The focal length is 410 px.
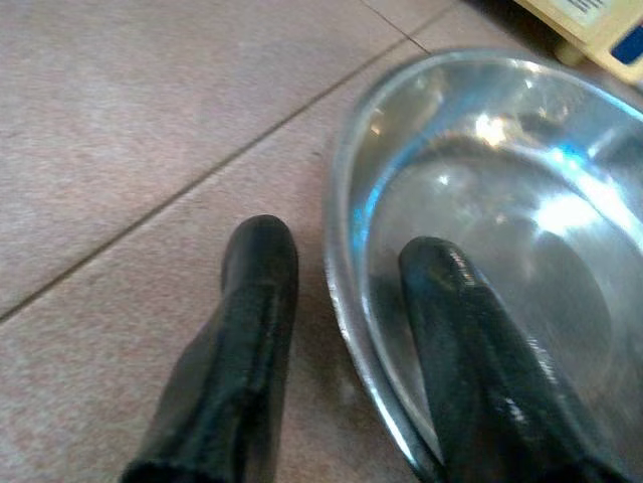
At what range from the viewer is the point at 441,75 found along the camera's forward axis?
138 millimetres

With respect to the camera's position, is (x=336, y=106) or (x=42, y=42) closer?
(x=42, y=42)

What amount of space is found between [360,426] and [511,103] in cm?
13.1

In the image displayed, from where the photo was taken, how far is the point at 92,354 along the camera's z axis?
0.091m

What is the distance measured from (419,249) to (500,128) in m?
0.098

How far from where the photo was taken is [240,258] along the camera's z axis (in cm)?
9.6

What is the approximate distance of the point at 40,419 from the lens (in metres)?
0.082

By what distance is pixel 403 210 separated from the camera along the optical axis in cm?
13.6

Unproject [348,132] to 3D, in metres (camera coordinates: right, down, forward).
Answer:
(0.007, -0.031, 0.115)

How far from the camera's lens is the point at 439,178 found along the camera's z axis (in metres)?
0.150

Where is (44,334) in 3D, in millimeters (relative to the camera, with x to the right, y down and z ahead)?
(-62, 21, 89)

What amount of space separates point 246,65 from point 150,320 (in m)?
0.108

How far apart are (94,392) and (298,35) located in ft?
0.536

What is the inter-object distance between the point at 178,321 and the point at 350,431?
5.0 cm

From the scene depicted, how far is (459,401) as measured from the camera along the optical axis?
2.41 inches

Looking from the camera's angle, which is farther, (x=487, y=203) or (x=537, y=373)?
(x=487, y=203)

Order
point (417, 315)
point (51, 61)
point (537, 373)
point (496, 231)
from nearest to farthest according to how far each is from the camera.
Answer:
point (537, 373), point (417, 315), point (51, 61), point (496, 231)

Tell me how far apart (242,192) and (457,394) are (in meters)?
0.090

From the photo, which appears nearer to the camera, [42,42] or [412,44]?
[42,42]

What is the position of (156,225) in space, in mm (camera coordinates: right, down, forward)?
(-46, -4, 112)

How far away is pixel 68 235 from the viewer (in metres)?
0.102

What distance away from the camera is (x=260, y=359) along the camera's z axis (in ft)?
0.199

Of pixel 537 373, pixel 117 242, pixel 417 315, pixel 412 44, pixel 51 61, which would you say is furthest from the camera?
pixel 412 44
